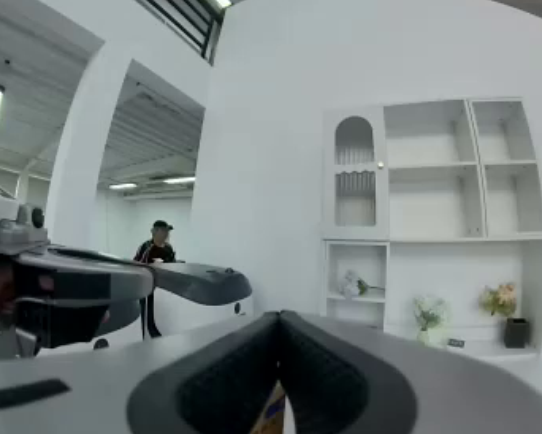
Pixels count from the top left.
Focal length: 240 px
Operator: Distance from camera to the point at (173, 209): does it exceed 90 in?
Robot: yes
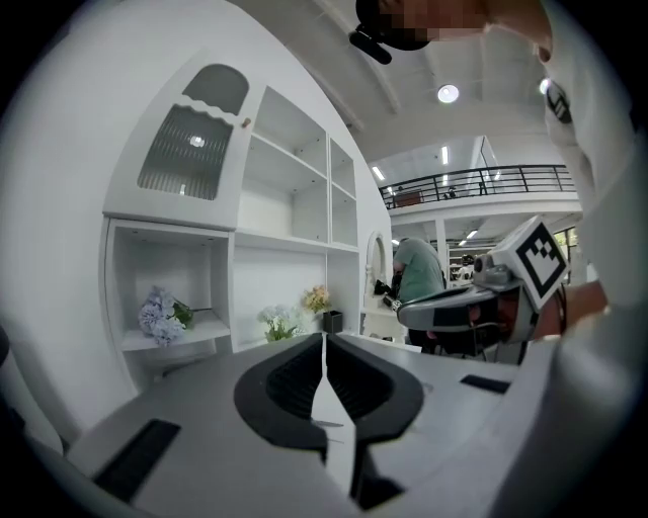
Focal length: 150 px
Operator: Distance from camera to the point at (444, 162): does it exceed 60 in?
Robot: yes
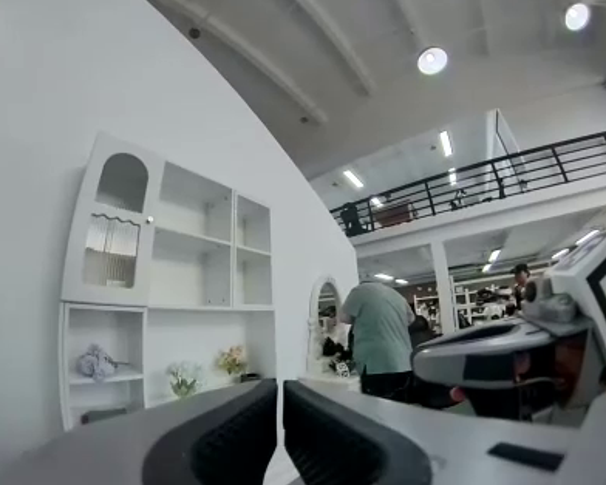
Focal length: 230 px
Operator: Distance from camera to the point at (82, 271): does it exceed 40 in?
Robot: no
